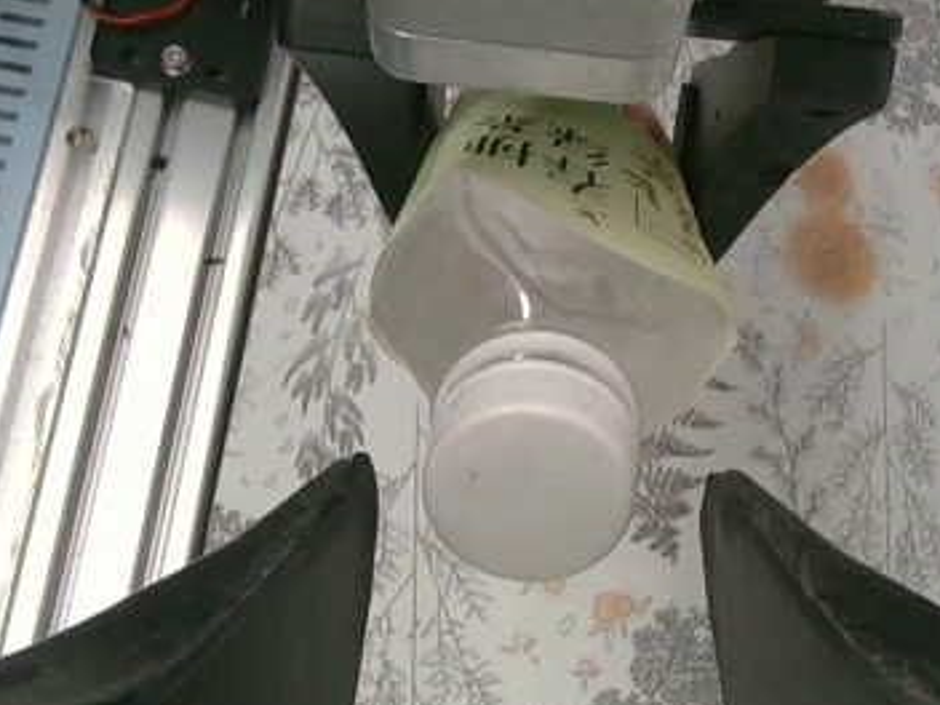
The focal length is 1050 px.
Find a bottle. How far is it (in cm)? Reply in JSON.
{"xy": [548, 292], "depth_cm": 16.9}
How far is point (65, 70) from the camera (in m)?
0.440
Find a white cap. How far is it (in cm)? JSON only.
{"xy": [535, 412], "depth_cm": 14.0}
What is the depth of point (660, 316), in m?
0.175
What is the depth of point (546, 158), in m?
0.192
